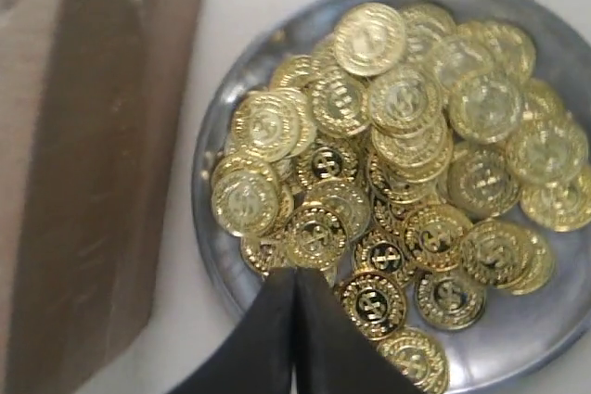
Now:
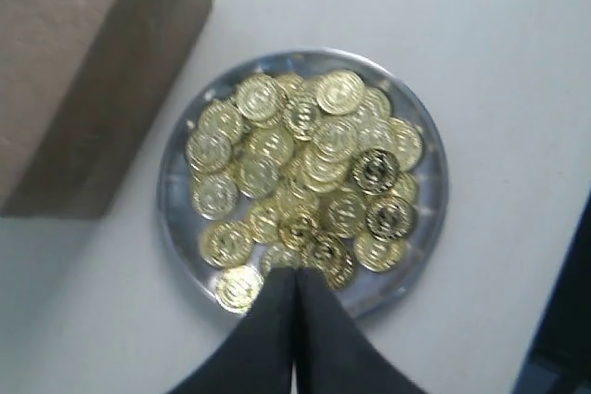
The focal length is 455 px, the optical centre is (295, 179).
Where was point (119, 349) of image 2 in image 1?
out of view
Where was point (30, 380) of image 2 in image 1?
out of view
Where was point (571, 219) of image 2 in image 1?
out of view
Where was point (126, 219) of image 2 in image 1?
[172, 311]
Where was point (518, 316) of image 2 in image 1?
out of view
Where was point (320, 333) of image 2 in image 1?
on the gripper
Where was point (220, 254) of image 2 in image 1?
hidden
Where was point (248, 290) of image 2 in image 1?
hidden
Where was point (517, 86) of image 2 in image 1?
out of view
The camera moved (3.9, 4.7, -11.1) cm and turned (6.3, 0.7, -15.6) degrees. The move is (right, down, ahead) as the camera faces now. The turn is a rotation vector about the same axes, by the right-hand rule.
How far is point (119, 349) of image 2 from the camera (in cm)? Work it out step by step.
Same point in image 1: out of view, so can't triangulate
Depth ≈ 34.0 cm
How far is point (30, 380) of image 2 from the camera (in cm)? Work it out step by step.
Same point in image 1: out of view, so can't triangulate
Depth ≈ 34.6 cm
